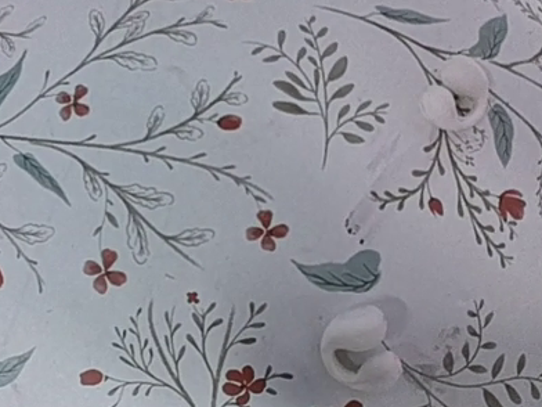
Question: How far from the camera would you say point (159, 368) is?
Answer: 14.2 cm

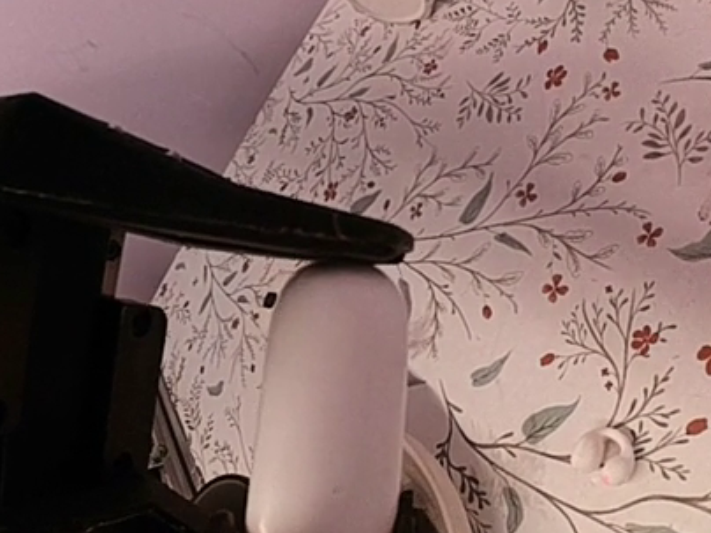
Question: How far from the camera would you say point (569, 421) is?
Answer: 25.3 cm

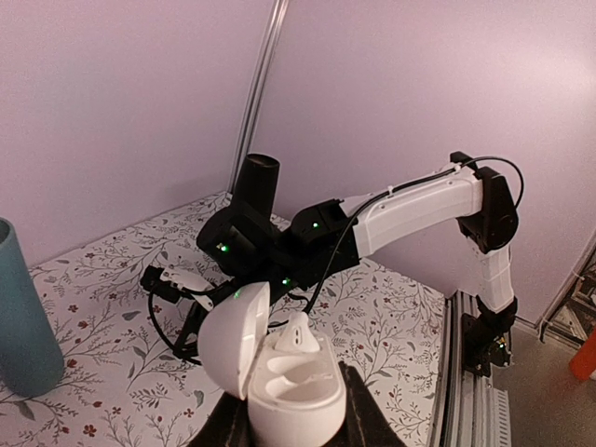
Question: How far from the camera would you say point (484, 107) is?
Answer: 61.9 cm

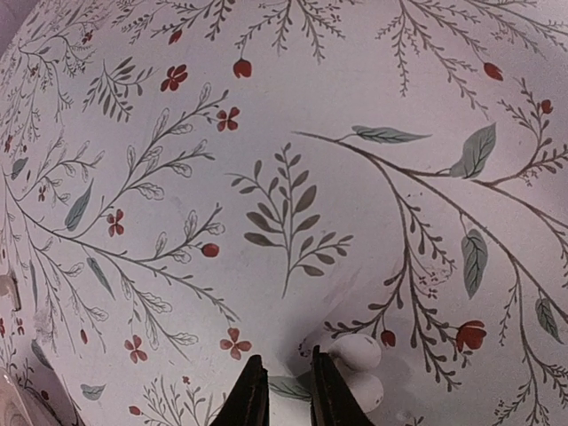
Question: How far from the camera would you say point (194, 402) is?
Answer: 11.0 cm

